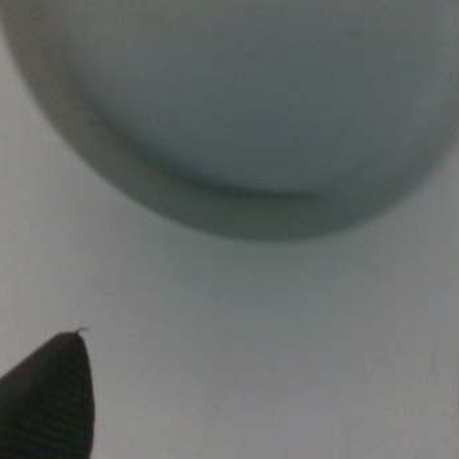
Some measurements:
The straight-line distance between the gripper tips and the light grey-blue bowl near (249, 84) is 5.8 inches.
